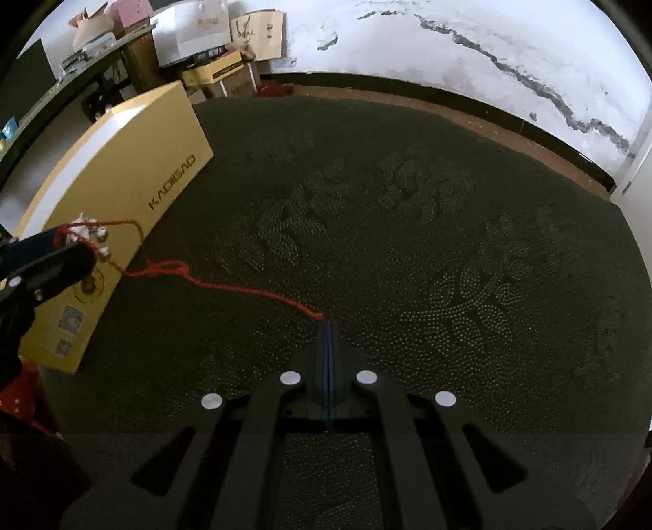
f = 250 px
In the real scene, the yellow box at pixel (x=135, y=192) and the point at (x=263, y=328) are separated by 18.0 cm, point to point.
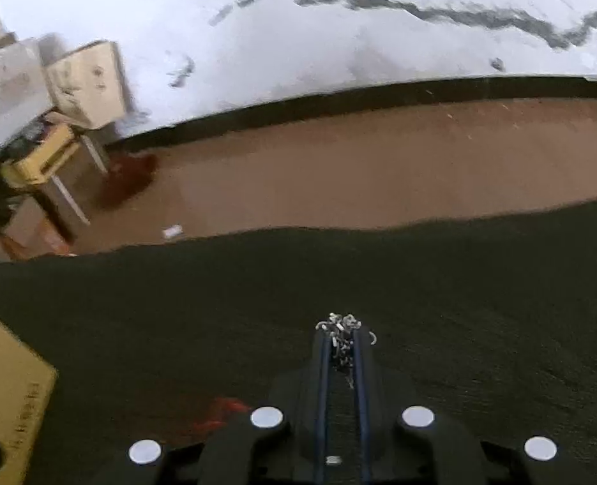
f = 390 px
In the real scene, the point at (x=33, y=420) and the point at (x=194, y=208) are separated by 105.2 cm, point to point.
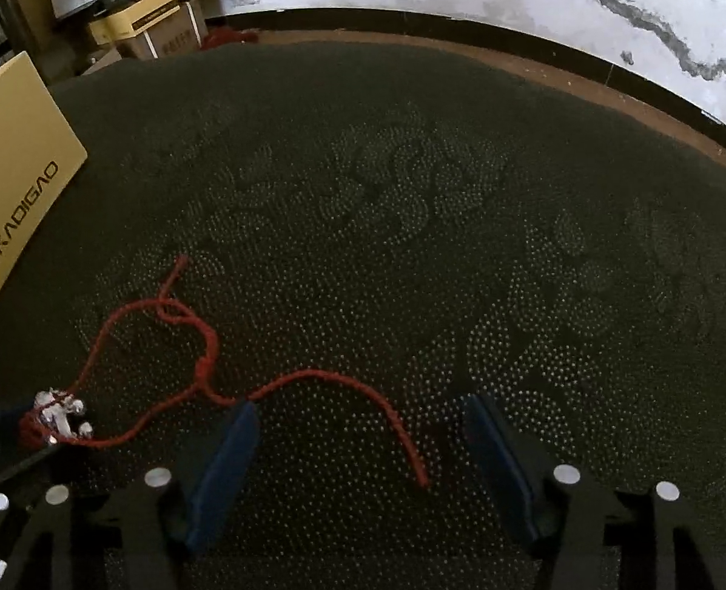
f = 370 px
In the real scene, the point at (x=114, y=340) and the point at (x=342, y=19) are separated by 152.8 cm, point to point.
